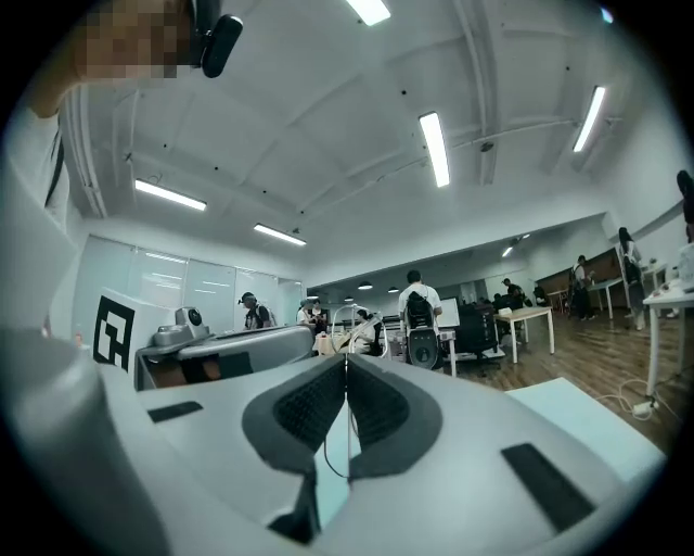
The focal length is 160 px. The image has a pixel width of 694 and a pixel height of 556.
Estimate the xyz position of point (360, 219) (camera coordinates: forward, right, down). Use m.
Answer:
(3.984, 0.364, -1.384)

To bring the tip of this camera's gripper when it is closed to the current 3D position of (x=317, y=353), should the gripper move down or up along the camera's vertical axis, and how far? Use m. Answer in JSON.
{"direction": "down", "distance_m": 1.377}

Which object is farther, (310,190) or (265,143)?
(310,190)

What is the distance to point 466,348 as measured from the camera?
1.989 meters

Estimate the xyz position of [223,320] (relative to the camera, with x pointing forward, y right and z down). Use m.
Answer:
(2.628, -2.310, 0.867)

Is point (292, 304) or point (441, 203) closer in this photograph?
point (441, 203)

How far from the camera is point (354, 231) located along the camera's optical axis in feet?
13.333

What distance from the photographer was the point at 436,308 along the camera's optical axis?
69.36 inches

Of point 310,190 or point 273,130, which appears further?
point 310,190

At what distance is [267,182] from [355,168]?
1.684 m

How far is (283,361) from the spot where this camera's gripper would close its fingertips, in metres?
0.042

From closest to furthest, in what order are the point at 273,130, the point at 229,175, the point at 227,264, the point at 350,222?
the point at 273,130, the point at 229,175, the point at 227,264, the point at 350,222

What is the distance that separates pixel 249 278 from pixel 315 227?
6.921 feet

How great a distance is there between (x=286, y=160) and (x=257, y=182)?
0.741 m

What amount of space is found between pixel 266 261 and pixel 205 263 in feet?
4.713

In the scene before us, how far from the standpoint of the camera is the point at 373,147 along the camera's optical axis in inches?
90.63

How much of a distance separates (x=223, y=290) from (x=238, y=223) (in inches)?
62.37

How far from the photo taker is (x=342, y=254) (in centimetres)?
419.7

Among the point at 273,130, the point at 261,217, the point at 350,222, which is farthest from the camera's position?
the point at 350,222

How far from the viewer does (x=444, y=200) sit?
2.944 metres

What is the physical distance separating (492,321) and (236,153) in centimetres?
502.7

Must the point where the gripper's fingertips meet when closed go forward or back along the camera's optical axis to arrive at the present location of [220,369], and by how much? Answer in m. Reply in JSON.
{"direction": "back", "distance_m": 0.020}

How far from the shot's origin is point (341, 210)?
3.721 m

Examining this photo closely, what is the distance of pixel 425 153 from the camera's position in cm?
226.8

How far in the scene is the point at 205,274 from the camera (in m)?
2.512

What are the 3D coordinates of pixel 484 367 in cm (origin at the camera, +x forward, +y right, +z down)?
(171.3, 193.8, 129.8)

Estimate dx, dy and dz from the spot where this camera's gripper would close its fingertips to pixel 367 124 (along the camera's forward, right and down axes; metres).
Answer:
(1.810, 0.319, -2.290)
